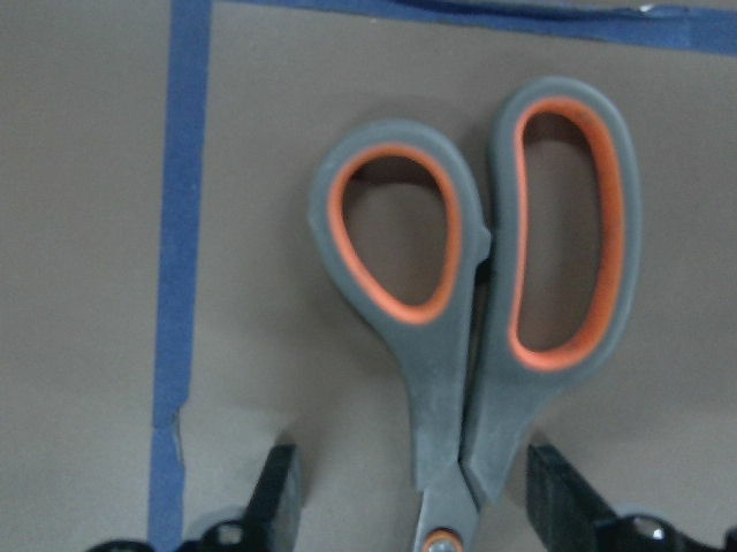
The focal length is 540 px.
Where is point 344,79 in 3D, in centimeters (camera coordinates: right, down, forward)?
(-0.6, -4.9, 13.2)

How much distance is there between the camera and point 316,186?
13.2 centimetres

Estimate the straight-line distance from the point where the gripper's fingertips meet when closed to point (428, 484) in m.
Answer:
0.021

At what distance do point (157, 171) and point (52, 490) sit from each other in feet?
0.318

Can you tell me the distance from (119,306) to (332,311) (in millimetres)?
57

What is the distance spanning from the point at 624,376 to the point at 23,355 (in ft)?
0.535

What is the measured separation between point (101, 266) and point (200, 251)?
1.07 inches

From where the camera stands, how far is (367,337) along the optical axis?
0.142 meters

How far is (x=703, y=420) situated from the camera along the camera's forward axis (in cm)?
14.3

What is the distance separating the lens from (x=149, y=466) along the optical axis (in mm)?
150

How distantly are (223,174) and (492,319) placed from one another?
3.03 inches

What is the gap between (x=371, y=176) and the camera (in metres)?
0.135

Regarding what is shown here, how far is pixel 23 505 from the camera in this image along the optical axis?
0.154 m

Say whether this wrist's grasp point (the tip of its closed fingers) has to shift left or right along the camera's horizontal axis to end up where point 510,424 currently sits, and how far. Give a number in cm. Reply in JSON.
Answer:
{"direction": "right", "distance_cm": 2.4}

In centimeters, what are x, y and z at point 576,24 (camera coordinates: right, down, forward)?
(5.0, -6.1, 12.8)

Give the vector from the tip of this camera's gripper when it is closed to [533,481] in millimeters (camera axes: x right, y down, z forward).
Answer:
(33, -2, -13)

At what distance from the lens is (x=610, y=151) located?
0.431 ft

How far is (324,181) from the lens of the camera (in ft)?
0.430

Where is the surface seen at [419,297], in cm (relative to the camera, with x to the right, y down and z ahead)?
(1.3, 0.5, 13.9)

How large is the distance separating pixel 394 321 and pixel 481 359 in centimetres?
2.4

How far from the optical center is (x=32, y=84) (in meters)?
0.135
